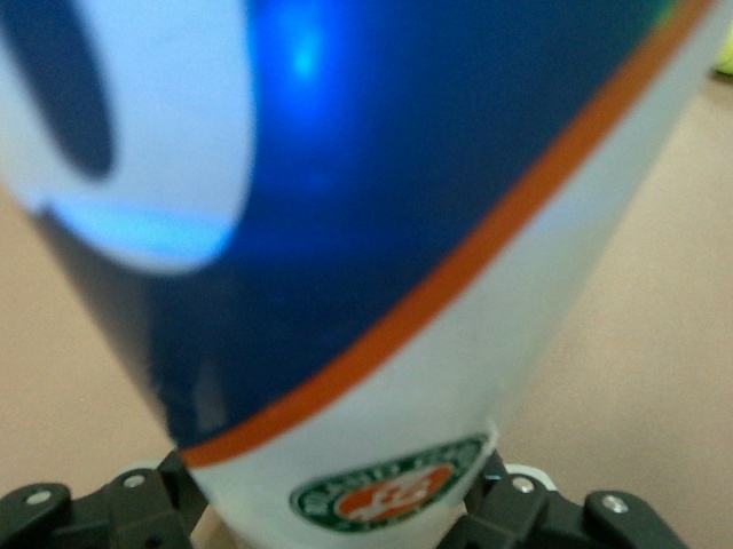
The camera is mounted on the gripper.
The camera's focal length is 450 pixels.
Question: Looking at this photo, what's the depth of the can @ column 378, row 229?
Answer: roughly 11.5cm

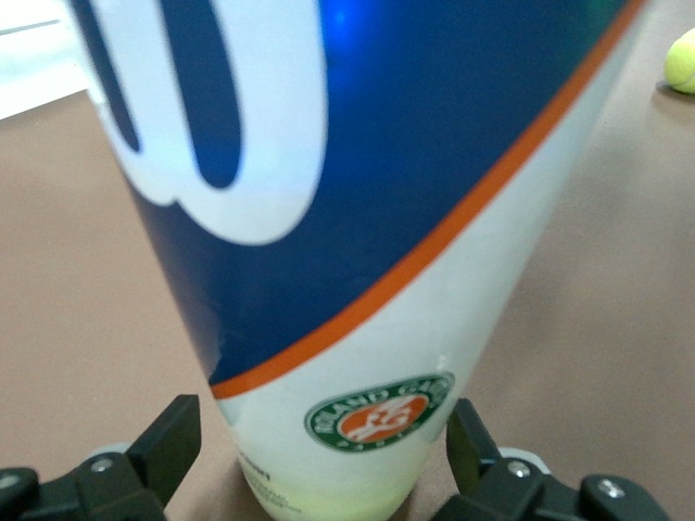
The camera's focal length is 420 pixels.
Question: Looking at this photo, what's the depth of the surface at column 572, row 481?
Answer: roughly 18.1cm

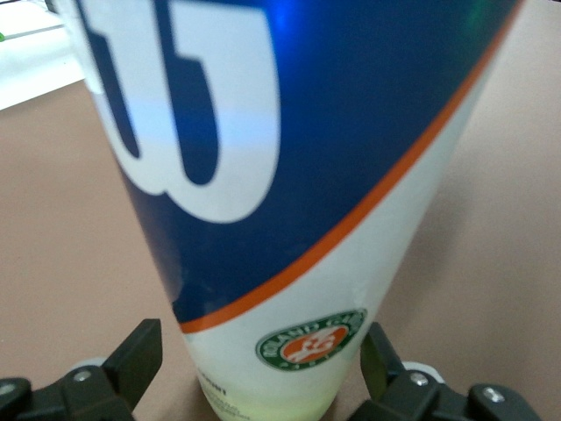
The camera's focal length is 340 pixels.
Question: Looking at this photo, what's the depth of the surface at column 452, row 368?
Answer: roughly 19.4cm

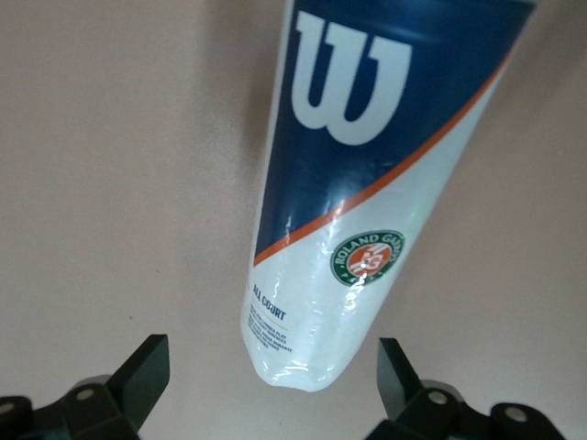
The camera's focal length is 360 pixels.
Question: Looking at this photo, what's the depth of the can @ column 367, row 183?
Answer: roughly 11.4cm

